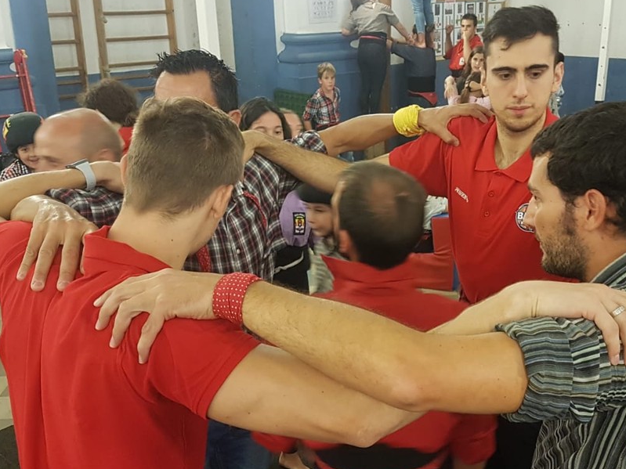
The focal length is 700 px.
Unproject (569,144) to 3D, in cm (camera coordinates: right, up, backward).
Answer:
(46, 16, -122)

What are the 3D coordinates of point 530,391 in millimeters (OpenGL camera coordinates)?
(321, -233, -1016)

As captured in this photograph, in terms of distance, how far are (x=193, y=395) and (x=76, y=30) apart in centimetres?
658

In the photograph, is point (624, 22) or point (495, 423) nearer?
point (495, 423)

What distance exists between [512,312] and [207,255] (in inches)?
45.6

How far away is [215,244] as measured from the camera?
211cm

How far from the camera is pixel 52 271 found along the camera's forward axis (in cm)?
142

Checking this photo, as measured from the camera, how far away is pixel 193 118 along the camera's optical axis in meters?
1.40

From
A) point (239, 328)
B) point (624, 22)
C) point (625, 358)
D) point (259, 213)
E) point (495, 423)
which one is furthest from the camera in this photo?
point (624, 22)

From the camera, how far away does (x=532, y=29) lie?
2.14m

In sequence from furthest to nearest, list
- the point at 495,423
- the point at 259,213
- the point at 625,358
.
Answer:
1. the point at 259,213
2. the point at 495,423
3. the point at 625,358

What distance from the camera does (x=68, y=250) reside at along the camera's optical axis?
1.41 meters

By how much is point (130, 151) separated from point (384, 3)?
25.9 ft

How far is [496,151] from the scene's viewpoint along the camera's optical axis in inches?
86.8

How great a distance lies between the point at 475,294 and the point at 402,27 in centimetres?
673

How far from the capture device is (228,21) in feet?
25.9

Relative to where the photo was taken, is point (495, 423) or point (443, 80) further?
point (443, 80)

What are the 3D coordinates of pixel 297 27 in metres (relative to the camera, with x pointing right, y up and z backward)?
(-0.17, 2.33, -7.99)

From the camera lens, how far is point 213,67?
8.22 feet

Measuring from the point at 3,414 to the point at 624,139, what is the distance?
3.68 m

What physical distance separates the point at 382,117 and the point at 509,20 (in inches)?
22.6

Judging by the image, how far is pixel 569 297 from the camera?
1079 millimetres

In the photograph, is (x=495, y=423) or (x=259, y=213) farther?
(x=259, y=213)
